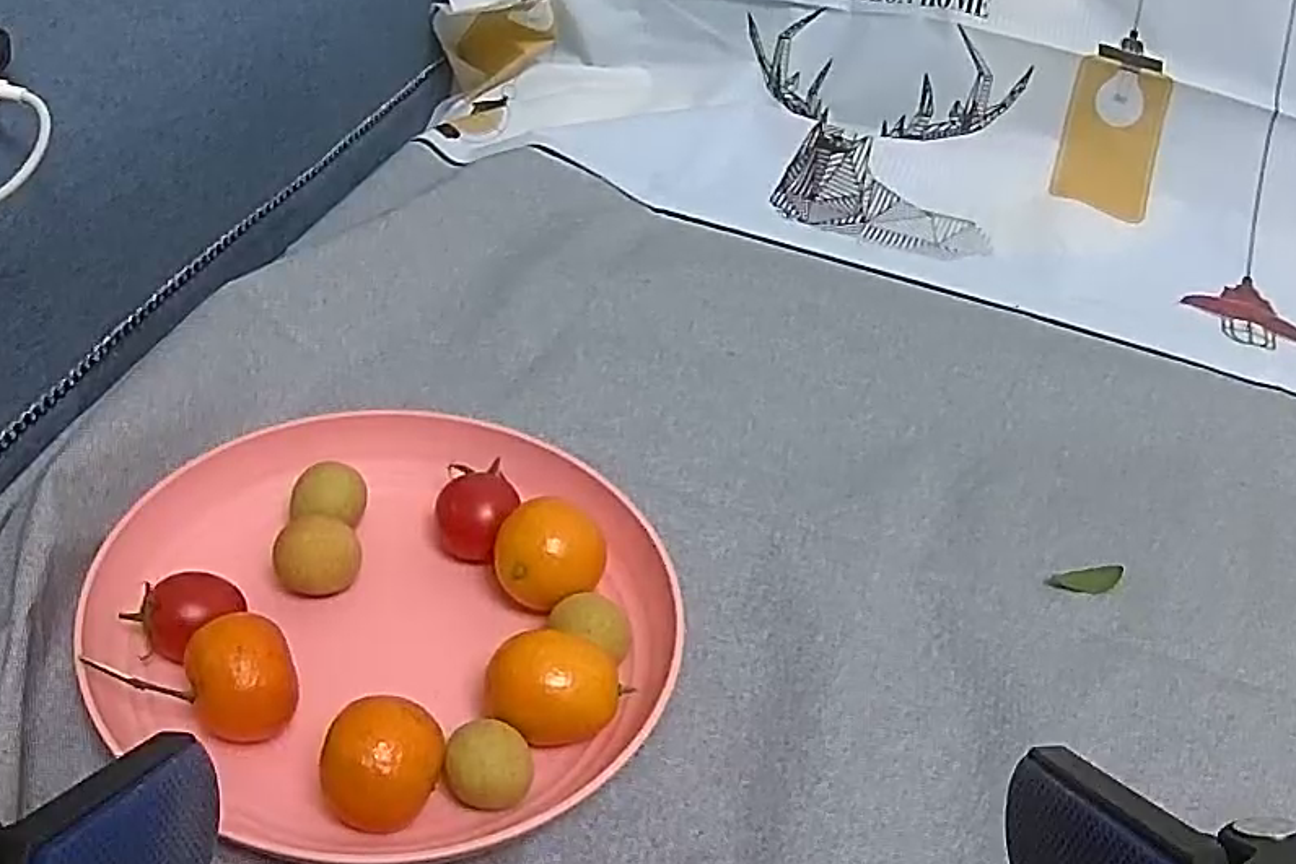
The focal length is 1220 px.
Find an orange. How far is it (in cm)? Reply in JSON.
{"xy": [385, 750], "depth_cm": 33.1}
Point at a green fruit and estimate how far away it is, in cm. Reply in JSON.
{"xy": [484, 757], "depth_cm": 34.6}
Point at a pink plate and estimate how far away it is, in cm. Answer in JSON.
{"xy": [422, 619], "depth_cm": 40.9}
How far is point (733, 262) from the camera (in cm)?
61.1
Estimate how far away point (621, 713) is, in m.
0.372
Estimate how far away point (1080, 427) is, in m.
0.523
